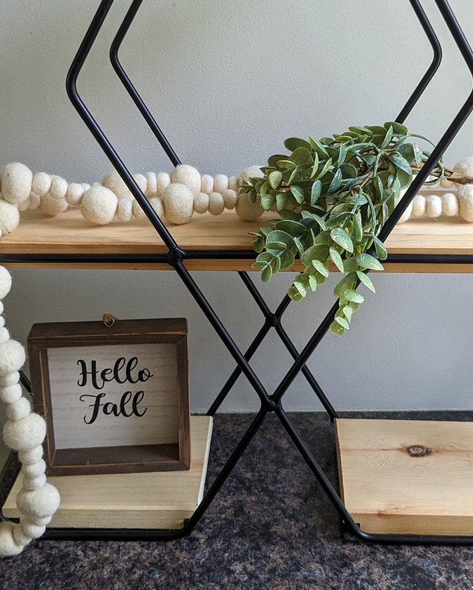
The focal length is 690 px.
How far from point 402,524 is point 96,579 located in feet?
1.07

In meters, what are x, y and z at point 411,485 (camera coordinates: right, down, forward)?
(0.20, 0.21, 0.80)

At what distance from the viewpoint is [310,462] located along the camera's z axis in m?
0.75

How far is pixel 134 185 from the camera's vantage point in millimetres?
634

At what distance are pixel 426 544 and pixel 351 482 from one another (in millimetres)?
100

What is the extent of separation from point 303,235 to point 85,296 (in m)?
0.43

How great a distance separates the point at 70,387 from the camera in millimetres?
789

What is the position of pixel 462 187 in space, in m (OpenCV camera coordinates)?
(0.24, -0.11, 0.71)

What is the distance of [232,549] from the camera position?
2.52 ft

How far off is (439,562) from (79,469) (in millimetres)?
401

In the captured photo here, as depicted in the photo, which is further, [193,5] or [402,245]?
[193,5]

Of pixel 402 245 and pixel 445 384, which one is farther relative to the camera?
pixel 445 384

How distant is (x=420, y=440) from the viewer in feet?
2.89

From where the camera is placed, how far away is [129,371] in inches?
30.9

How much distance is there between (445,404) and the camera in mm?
1013

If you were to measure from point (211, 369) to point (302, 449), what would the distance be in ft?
0.92

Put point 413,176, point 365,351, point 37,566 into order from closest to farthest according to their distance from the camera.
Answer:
point 413,176, point 37,566, point 365,351

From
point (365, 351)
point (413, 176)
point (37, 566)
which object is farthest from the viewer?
point (365, 351)

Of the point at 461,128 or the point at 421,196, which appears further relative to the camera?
the point at 461,128

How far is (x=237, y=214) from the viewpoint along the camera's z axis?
72 centimetres

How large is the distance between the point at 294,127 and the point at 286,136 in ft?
0.05

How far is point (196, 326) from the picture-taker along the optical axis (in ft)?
3.16

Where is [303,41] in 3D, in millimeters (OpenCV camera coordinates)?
(82, -308, 818)
